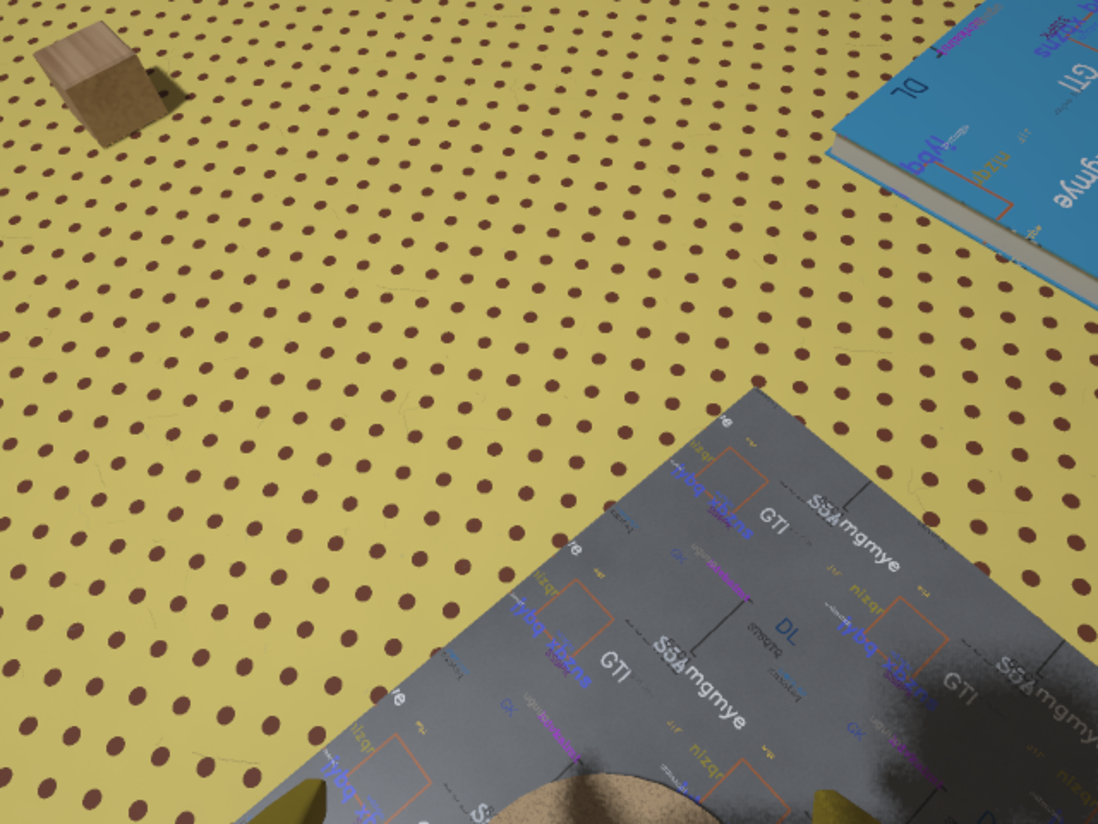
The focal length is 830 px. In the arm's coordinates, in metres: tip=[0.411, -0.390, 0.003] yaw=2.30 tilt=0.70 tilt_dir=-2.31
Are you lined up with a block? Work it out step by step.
Block: pixel (102, 83)
Where the gripper would land if lowered straight down: below the picture
Offset right in the picture ≈ -0.215 m
Offset up in the picture ≈ 0.301 m
Picture right, in the arm's axes = (cos(yaw), sin(yaw)) = (cos(2.30), sin(2.30)) = (-0.666, 0.746)
Picture up, in the arm's axes = (-sin(yaw), cos(yaw)) = (-0.746, -0.666)
Move = offset right · picture right + offset up · picture up = -0.215 · (-0.666, 0.746) + 0.301 · (-0.746, -0.666) = (-0.081, -0.361) m
Goal = tip + move = (0.411, -0.390) + (-0.081, -0.361) = (0.330, -0.751) m
Distance to move = √((-0.081)² + (-0.361)²) = 0.370 m
Lined up (within 0.02 m)? 0.370 ≥ 0.02, so no
